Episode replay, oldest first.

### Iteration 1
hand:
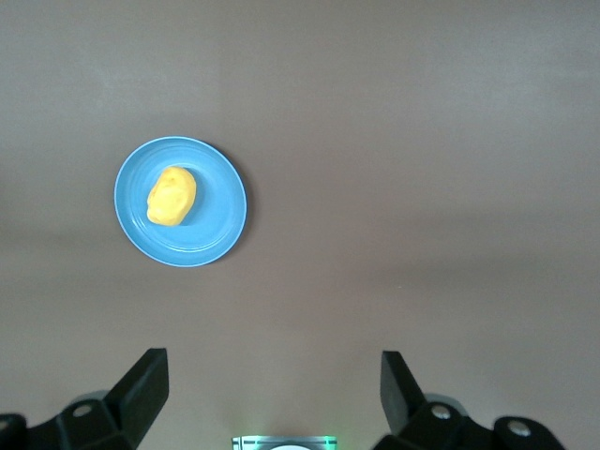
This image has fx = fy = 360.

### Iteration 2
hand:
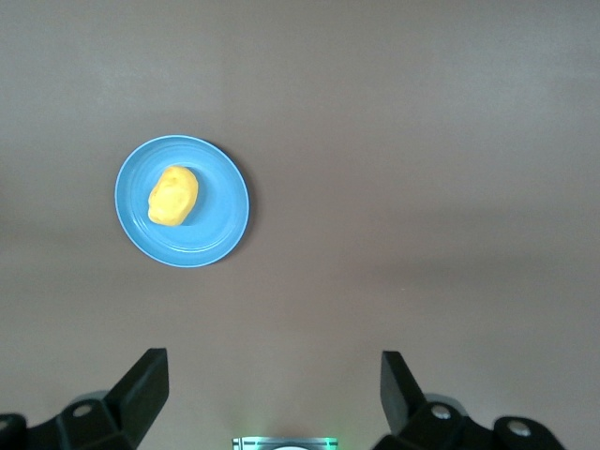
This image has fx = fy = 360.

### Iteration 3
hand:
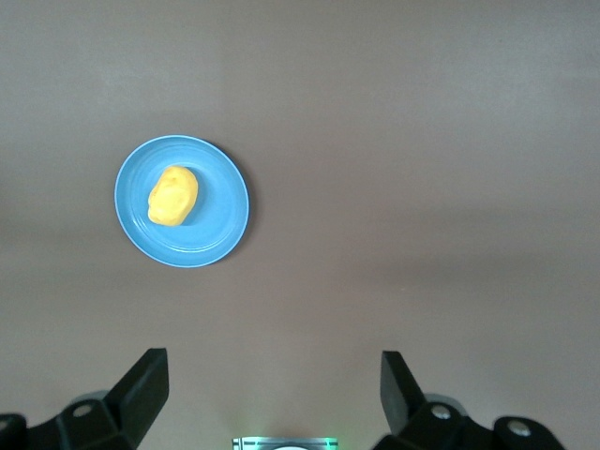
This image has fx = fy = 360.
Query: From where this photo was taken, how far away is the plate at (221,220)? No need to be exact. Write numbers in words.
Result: Five hundred fifty millimetres.
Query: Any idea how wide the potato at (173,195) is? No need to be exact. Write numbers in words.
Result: Fifty-eight millimetres.
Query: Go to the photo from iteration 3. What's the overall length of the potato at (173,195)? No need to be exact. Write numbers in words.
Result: Eighty-seven millimetres.
